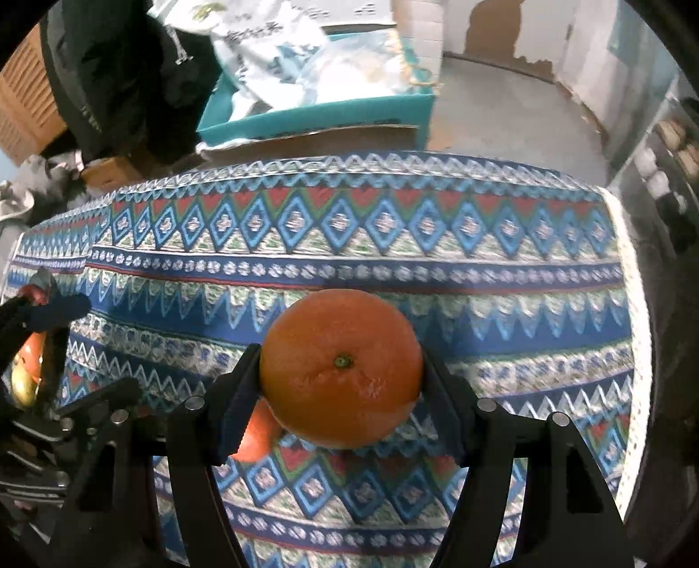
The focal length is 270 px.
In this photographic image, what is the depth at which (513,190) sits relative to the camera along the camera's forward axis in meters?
0.20

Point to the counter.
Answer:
(397,269)

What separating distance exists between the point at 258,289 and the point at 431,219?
0.15m

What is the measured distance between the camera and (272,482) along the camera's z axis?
0.16 metres

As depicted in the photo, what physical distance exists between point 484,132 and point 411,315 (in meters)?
0.87

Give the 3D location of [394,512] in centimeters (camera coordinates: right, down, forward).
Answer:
(3.3, 16.1, 14.2)

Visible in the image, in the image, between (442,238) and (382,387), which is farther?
(442,238)

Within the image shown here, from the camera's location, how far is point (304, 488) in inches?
6.09

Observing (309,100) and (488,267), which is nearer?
(488,267)

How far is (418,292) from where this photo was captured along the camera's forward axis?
0.659 feet

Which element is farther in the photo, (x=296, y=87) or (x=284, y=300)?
(x=296, y=87)

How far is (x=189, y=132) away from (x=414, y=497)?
0.85m

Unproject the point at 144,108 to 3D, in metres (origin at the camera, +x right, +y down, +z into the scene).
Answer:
(-0.423, -0.366, 0.360)

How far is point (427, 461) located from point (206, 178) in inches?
12.21

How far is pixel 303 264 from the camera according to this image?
214 mm

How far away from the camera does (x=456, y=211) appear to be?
20.9 cm

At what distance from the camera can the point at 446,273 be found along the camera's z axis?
202 mm

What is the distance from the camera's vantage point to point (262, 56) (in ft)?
0.96
